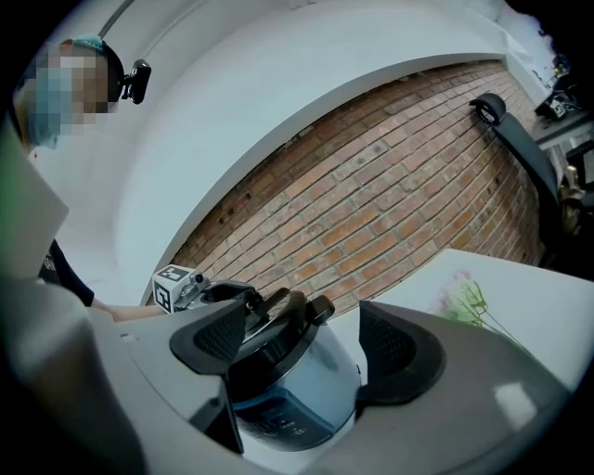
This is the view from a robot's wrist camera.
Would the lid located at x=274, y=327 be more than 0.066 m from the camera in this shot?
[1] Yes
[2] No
1
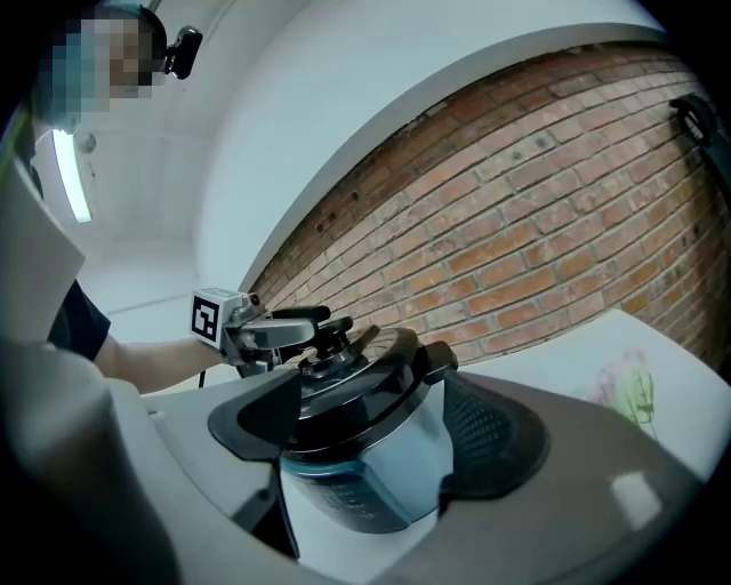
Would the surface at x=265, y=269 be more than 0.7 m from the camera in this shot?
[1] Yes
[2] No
1
